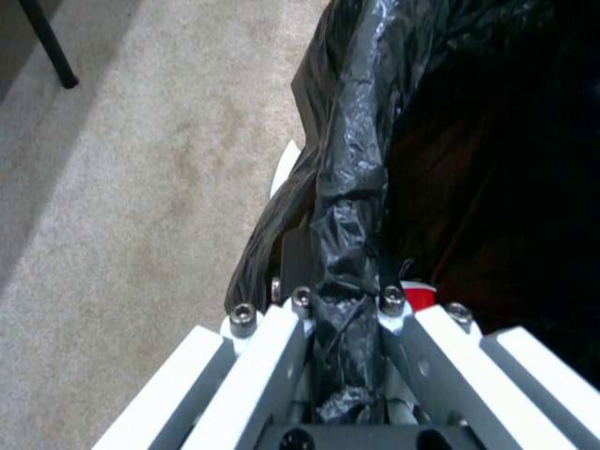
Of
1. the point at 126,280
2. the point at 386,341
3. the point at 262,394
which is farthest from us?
the point at 126,280

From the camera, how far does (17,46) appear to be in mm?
603

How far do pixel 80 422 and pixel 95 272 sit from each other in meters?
0.16

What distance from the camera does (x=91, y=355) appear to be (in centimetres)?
43.5

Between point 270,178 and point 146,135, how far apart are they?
24.4cm

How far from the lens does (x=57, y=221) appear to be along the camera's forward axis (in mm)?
494

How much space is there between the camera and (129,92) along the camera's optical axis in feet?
2.00

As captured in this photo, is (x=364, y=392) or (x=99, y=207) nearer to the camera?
(x=364, y=392)

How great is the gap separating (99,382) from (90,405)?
2.3 cm

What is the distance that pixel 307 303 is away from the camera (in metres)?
0.09

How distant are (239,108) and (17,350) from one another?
46.9cm

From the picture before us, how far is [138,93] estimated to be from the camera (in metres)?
0.61

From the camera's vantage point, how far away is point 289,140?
24.99 inches

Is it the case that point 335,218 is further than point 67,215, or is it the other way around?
point 67,215

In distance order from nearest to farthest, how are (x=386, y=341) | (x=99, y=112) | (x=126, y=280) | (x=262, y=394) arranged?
(x=262, y=394) < (x=386, y=341) < (x=126, y=280) < (x=99, y=112)

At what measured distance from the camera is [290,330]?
0.08 metres

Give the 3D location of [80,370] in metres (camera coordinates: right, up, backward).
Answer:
(-0.309, -0.155, -0.426)

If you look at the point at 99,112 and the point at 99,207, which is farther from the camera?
the point at 99,112

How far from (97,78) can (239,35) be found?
0.31 metres

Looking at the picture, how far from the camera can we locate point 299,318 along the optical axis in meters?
0.09

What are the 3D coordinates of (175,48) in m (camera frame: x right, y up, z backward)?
(-0.275, 0.293, -0.676)

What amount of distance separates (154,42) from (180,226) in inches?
14.00

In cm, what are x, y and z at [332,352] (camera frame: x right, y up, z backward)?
(0.9, -2.7, -8.5)
